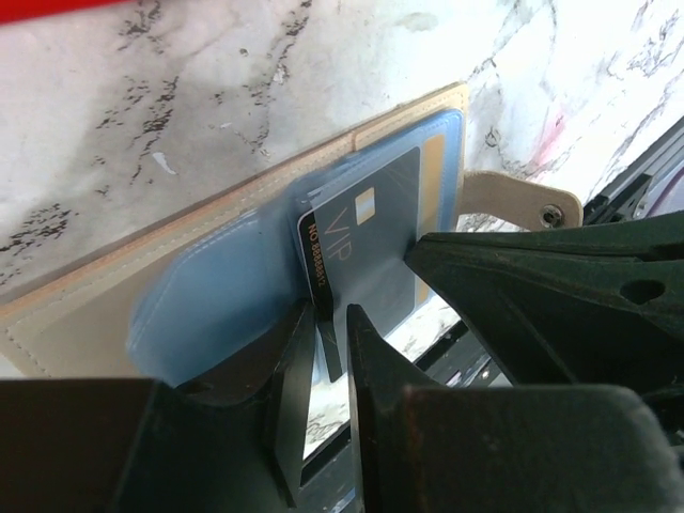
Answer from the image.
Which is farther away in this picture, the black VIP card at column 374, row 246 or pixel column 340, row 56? The black VIP card at column 374, row 246 is deeper.
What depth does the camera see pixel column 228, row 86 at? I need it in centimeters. It's 9.7 cm away.
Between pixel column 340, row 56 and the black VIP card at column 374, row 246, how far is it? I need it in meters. It's about 0.064 m.
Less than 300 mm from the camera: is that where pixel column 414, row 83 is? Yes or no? Yes
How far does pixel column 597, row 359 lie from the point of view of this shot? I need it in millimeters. The camera is 130 mm from pixel column 597, row 359.
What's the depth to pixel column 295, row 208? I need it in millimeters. Depth: 120 mm.
